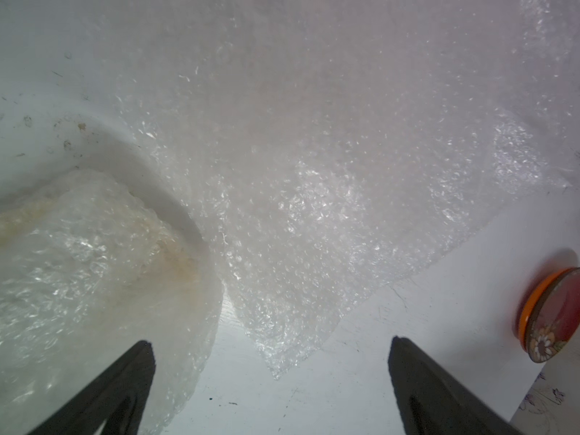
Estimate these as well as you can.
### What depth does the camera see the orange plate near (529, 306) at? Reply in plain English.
The orange plate near (529, 306) sits 0.400 m from the camera.

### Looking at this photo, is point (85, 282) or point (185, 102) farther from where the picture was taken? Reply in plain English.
Between point (85, 282) and point (185, 102), the greater distance from the camera belongs to point (185, 102).

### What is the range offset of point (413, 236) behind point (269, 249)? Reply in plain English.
Point (413, 236) sits deeper in the scene than point (269, 249), by 0.063 m.

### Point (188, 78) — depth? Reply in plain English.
Point (188, 78) is at a depth of 0.163 m.

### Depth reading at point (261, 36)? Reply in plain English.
Measured from the camera, point (261, 36) is 0.174 m away.

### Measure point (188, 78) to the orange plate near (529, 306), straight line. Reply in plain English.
Point (188, 78) and the orange plate near (529, 306) are 0.543 m apart.

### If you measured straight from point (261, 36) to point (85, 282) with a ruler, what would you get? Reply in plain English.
Going straight from point (261, 36) to point (85, 282) covers 0.190 m.

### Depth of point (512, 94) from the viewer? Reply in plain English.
The photo places point (512, 94) at a depth of 0.278 m.

